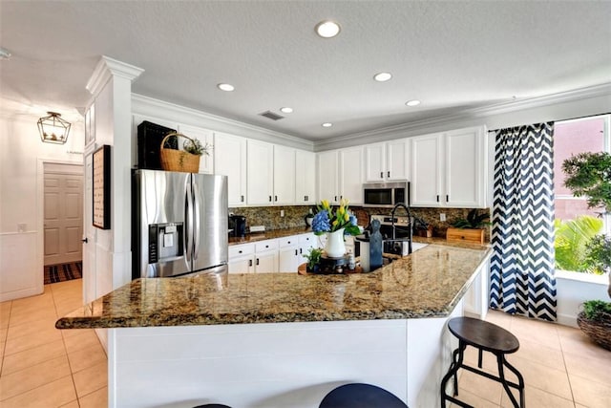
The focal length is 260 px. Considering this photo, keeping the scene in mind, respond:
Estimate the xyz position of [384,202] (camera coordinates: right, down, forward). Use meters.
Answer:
(1.20, -0.03, 3.98)

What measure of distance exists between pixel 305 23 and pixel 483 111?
9.27ft

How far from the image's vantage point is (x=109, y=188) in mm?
2234

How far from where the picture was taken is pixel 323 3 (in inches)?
60.4

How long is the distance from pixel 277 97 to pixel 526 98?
9.46ft

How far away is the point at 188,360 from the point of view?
3.34 feet

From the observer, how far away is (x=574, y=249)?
306 centimetres

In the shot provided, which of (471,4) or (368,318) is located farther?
(471,4)

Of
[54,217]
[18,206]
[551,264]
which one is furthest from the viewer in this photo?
[54,217]

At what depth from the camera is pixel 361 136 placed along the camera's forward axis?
15.0ft

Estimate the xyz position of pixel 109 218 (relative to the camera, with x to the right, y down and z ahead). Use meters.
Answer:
(-1.70, 0.12, 2.25)

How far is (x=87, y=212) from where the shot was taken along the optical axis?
2.99m

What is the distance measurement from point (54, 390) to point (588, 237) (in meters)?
5.34

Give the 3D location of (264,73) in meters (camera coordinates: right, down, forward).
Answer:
(-0.37, -1.20, 2.39)

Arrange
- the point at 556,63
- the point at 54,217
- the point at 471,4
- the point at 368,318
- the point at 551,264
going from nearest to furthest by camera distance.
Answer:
the point at 368,318
the point at 471,4
the point at 556,63
the point at 551,264
the point at 54,217

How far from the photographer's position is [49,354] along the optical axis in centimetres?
245

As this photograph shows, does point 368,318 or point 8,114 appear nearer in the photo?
point 368,318

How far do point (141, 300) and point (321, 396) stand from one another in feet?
2.80

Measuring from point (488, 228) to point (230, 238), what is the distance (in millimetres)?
3454

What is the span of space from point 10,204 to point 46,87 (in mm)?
2136

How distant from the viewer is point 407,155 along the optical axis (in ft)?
12.4

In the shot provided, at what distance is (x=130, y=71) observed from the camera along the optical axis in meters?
2.24

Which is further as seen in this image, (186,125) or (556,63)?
(186,125)
